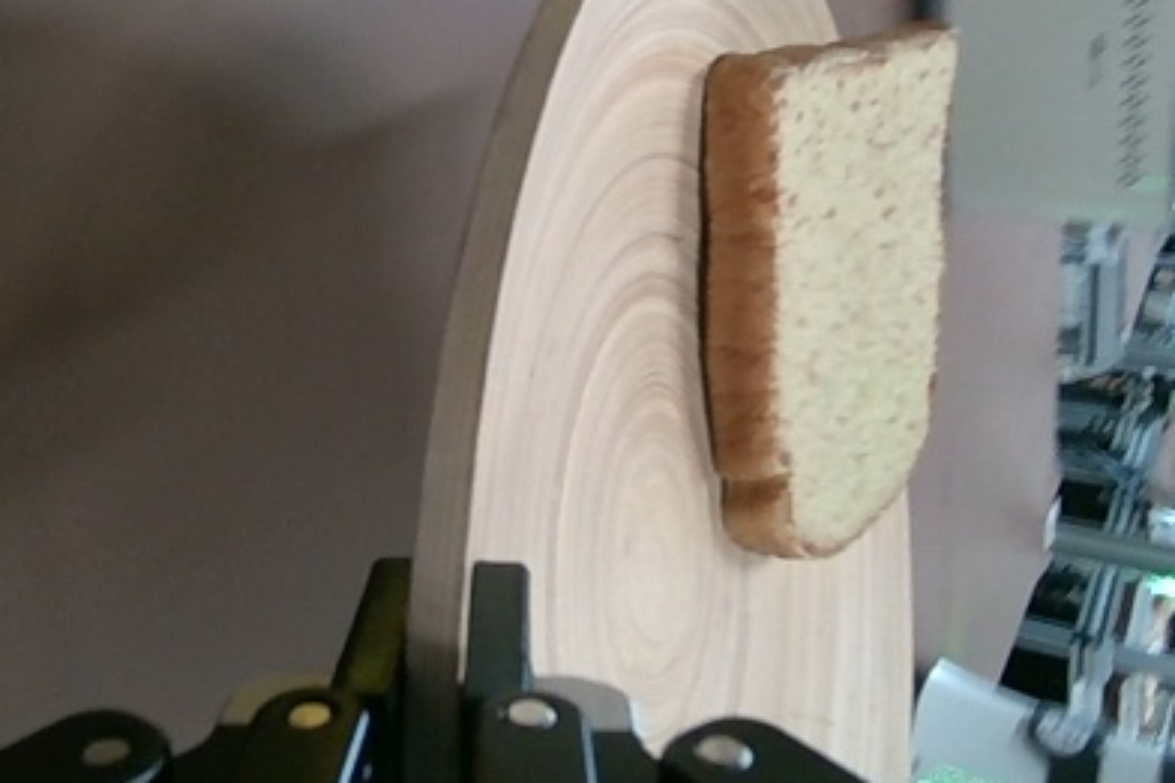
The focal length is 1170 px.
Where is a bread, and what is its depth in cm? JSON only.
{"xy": [819, 133], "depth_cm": 24.2}
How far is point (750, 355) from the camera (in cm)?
24.6
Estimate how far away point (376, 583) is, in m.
0.15
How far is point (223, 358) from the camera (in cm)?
30.6
